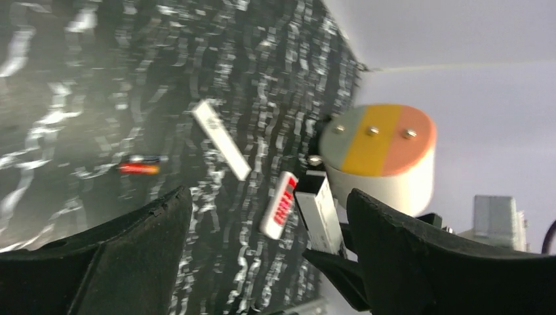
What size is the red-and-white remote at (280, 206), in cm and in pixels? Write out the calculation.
Physical size: about 13.5 cm
Edges: (268, 236), (293, 175)
Apparent size = sqrt((293 - 268)^2 + (236 - 175)^2) = 66 px
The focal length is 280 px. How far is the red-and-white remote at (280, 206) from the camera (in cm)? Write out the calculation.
Distance = focal length * physical size / apparent size = 280 * 13.5 / 66 = 57.3 cm
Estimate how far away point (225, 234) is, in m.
0.462
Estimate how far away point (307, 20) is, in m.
0.613
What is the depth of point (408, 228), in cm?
9.0
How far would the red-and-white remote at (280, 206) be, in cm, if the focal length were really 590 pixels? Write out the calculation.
Distance = focal length * physical size / apparent size = 590 * 13.5 / 66 = 120.7 cm
